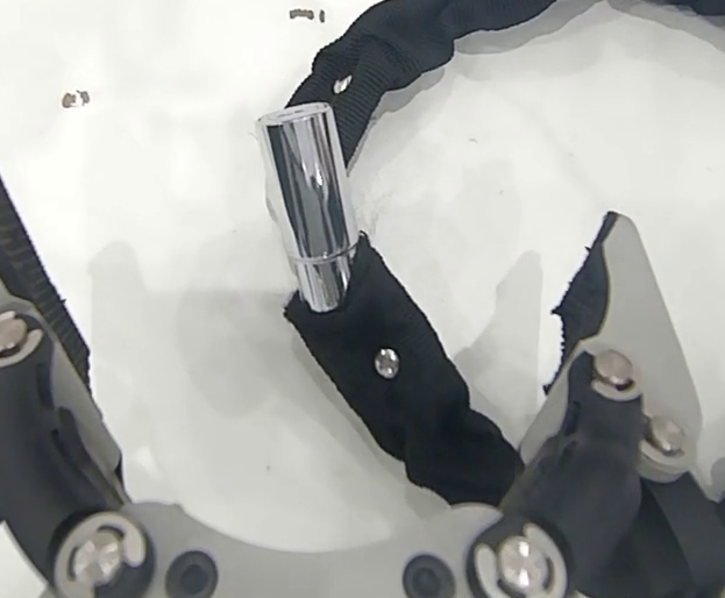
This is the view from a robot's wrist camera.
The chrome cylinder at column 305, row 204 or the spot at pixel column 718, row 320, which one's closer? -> the chrome cylinder at column 305, row 204
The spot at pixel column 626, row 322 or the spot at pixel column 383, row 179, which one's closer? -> the spot at pixel column 626, row 322
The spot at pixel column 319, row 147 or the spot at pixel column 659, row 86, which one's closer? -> the spot at pixel column 319, row 147
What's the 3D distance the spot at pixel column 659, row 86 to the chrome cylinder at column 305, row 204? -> 12.0 cm
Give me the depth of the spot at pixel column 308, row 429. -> 15.6 cm
